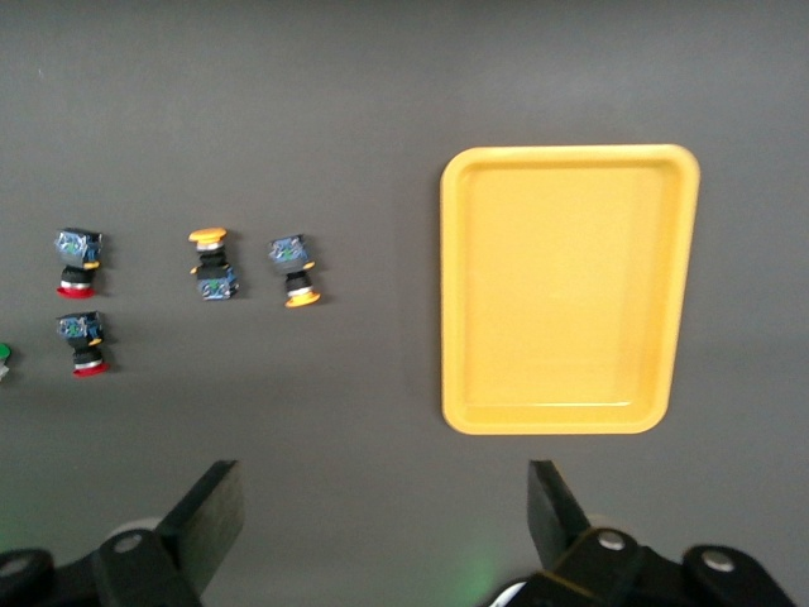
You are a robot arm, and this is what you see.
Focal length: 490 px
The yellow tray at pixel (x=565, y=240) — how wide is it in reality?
I'd say 26.7cm.
